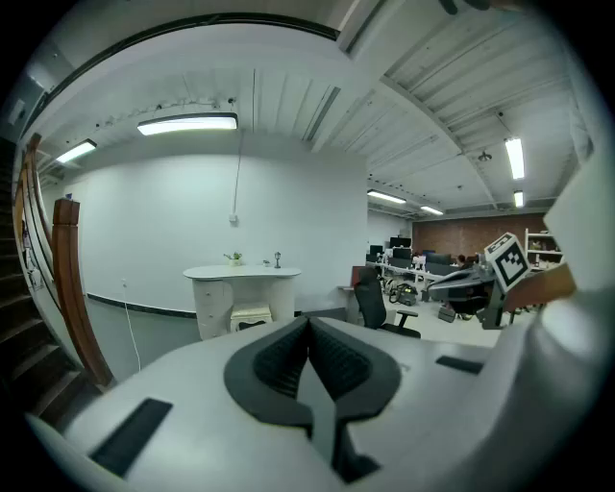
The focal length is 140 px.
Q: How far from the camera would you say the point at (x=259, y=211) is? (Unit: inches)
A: 73.6 inches.
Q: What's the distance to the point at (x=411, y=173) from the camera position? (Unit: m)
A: 2.627 metres.
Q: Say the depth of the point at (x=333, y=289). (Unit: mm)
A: 2237 millimetres.
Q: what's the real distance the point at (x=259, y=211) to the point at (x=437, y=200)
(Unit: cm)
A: 546.0 centimetres.
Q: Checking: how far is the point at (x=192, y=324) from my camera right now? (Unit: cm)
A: 150.7 centimetres.
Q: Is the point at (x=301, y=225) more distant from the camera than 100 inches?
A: No.
